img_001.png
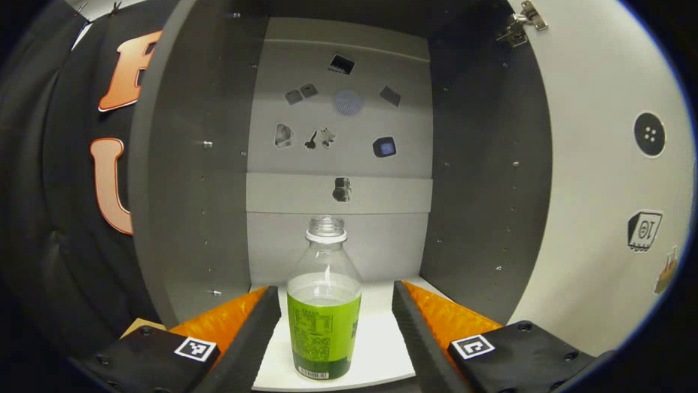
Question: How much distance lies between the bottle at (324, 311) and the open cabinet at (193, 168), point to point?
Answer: 16.2 cm.

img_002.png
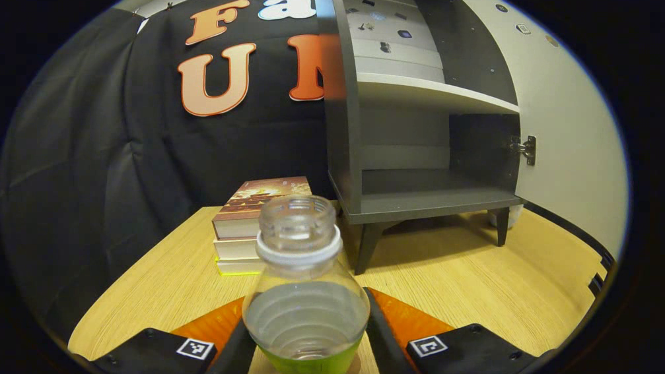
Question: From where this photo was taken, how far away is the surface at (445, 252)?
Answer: 35.9 cm.

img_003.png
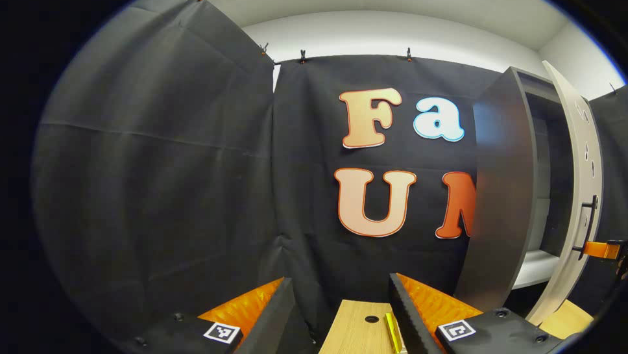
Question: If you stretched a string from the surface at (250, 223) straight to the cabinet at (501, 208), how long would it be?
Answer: 84.5 cm.

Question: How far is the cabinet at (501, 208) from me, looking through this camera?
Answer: 38.9 cm.

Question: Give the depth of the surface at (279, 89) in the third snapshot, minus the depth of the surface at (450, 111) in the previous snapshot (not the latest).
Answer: 54.7 cm.

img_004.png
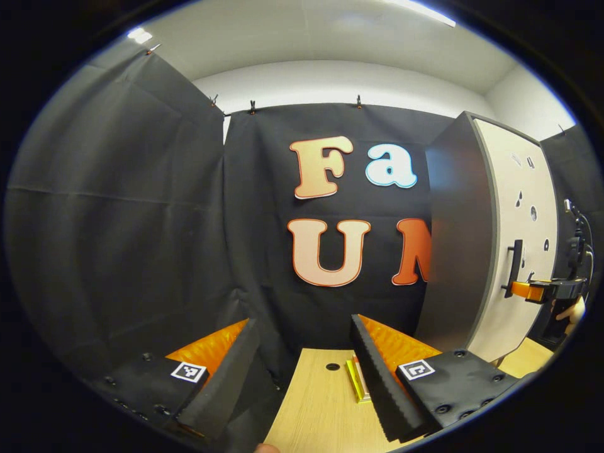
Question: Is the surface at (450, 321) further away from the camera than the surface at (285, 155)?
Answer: No.

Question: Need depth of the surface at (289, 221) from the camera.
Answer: 87.0 cm.

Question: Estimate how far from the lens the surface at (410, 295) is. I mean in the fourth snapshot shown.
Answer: 76.2 cm.

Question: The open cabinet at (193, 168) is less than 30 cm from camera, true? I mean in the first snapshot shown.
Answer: Yes.

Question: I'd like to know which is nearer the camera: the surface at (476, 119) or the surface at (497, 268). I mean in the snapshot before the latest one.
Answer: The surface at (497, 268).

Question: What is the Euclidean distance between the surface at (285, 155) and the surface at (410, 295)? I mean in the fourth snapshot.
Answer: 92.3 cm.

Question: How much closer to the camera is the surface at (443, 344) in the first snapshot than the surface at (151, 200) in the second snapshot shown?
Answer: 54.4 cm.

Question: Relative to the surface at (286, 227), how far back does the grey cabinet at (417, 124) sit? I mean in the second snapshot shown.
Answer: 43.8 cm.

